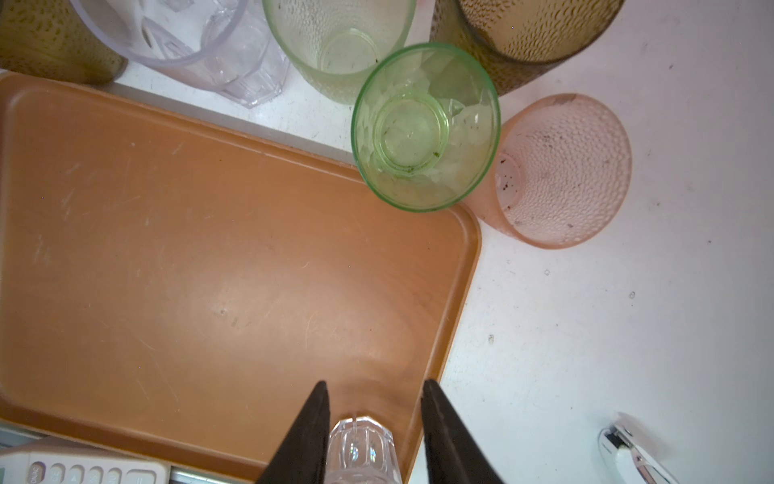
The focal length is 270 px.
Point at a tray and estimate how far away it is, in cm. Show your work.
Pixel: (213, 274)
Edges: (153, 457), (247, 136)
Apparent span = sqrt((247 - 153)^2 + (457 - 136)^2) = 334 px
Physical span ≈ 27.2 cm
Depth = focal length * physical span / apparent span = 270 * 27.2 / 334 = 22.0 cm
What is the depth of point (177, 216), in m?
0.215
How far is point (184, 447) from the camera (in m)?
0.243
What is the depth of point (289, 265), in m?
0.221
